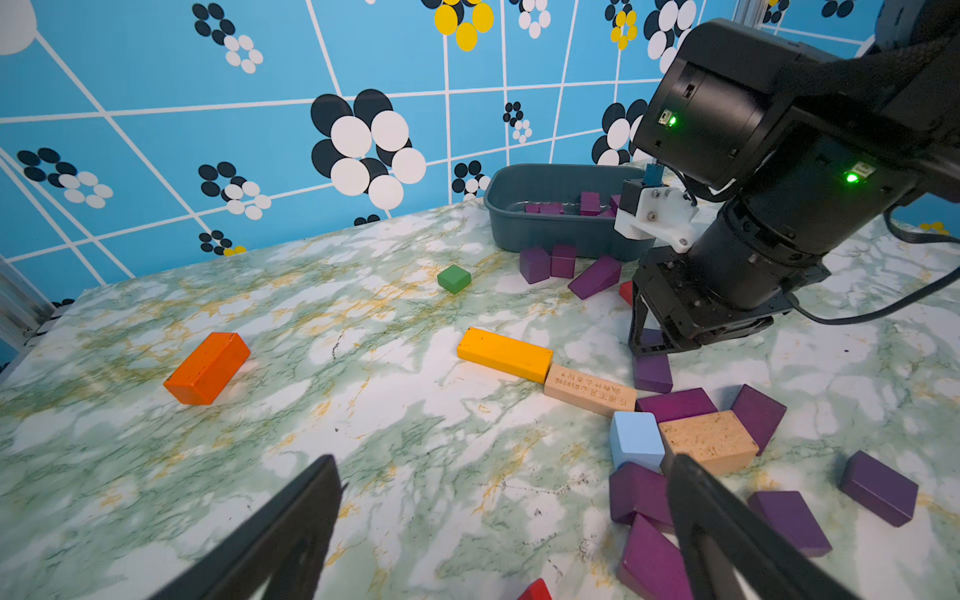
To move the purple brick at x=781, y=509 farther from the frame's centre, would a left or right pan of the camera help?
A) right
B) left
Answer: B) left
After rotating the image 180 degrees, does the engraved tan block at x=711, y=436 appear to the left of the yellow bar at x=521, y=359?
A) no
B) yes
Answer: B) yes
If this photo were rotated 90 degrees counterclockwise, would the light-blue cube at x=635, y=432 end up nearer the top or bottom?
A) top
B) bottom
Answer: A) top
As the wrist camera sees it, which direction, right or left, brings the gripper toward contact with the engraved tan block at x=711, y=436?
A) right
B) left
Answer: A) right
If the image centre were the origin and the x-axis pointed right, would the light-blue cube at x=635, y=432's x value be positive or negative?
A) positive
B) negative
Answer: A) positive
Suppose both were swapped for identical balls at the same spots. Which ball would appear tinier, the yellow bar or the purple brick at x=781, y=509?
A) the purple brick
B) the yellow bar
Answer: B) the yellow bar
